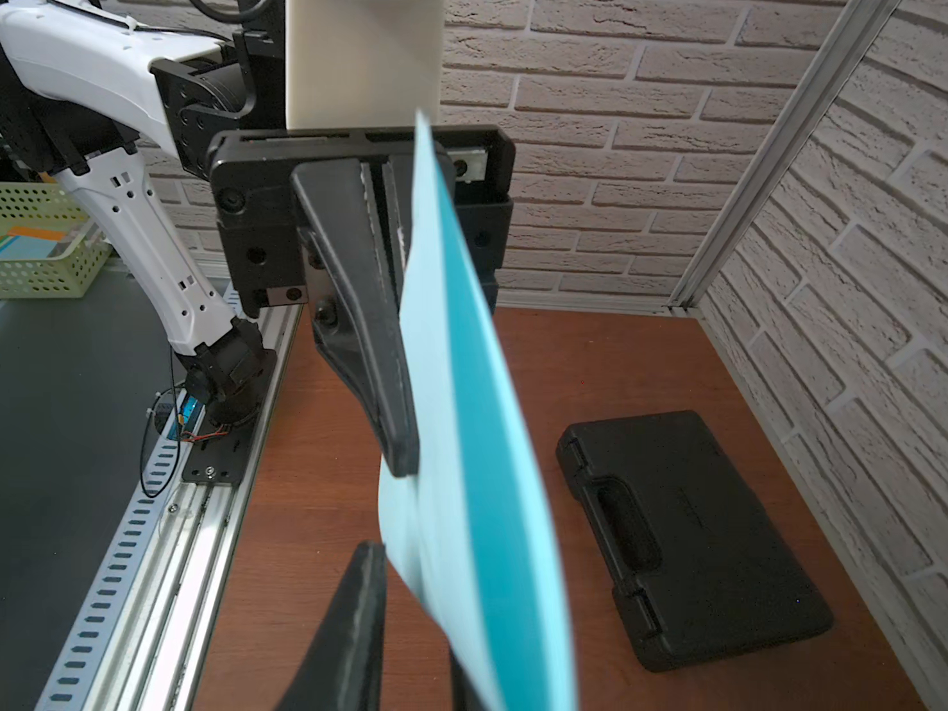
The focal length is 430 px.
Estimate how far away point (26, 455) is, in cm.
53.8
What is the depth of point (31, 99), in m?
0.328
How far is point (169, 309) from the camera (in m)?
0.469
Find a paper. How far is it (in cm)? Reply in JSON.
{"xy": [481, 597], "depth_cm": 6.3}
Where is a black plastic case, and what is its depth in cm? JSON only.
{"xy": [712, 589], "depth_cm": 41.8}
